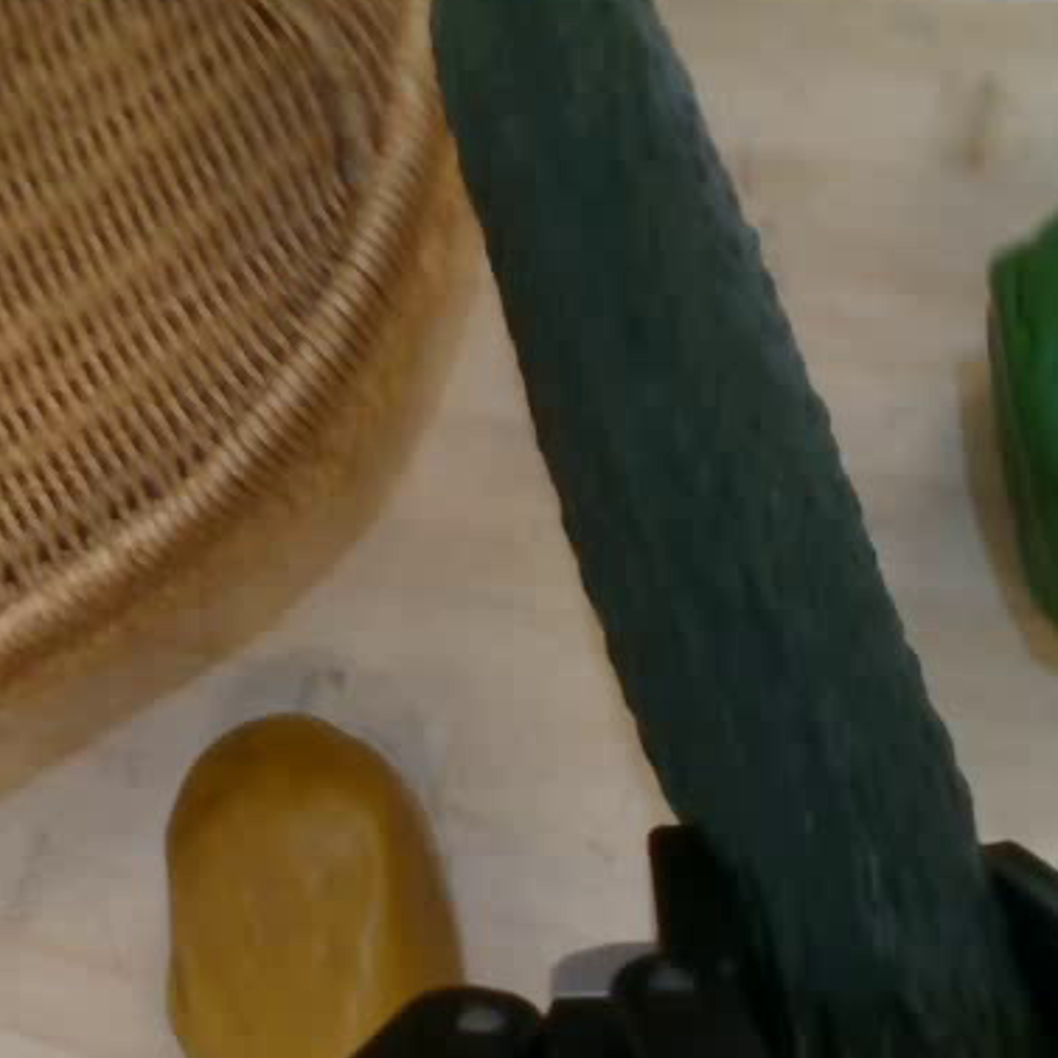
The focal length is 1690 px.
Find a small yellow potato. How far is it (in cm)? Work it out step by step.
Pixel: (304, 907)
Opposite edges: (169, 974), (435, 849)
Span in pixels = √((435 − 169)² + (974 − 849)²) = 294 px
Physical span ≈ 6.0 cm
Depth = focal length × physical span ÷ span in pixels = 1690 × 6.0 ÷ 294 = 34.5 cm
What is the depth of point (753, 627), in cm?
16.8
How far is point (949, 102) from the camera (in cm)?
38.0
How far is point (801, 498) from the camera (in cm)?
17.2
